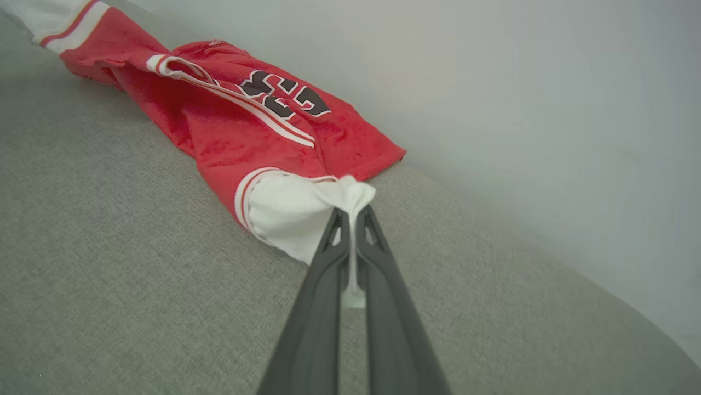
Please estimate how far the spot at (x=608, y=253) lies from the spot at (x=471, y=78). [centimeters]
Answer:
I get 36.6cm.
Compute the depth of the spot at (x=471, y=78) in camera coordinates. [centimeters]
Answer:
Its depth is about 36.1cm.
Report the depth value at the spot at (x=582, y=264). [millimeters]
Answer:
Approximately 451mm.
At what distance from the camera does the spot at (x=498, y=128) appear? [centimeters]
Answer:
Its depth is about 38.5cm.
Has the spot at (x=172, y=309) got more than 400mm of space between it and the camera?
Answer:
No
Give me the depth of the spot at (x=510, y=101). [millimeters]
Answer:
Roughly 356mm from the viewpoint.
